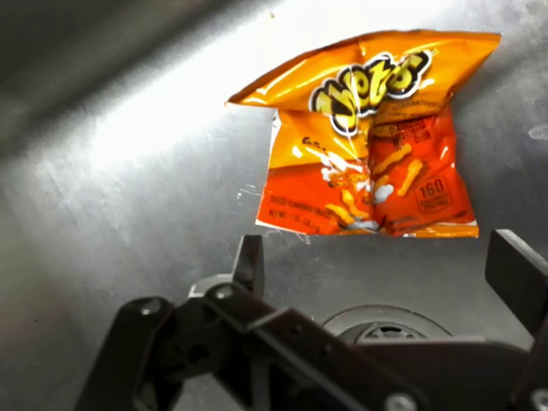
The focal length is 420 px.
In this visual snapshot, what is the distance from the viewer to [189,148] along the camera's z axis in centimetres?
26.9

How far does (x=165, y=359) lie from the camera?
102mm

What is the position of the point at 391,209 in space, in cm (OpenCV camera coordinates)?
(6.0, 0.2, 20.9)

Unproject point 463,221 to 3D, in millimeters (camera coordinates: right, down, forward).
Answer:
(99, 8, 213)

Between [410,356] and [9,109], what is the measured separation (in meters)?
0.29

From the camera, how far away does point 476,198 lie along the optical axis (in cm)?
22.1

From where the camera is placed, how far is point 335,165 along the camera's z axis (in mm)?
205

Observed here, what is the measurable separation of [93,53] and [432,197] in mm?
218

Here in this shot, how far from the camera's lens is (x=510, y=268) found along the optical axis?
0.457 ft

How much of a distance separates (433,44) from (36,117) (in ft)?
0.83

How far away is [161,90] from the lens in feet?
0.87

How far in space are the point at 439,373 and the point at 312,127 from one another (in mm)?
141

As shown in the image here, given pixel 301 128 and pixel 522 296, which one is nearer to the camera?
pixel 522 296

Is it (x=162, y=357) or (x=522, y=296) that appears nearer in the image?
(x=162, y=357)

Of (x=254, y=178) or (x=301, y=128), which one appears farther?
(x=254, y=178)

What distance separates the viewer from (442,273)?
0.24m

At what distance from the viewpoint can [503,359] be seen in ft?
0.28
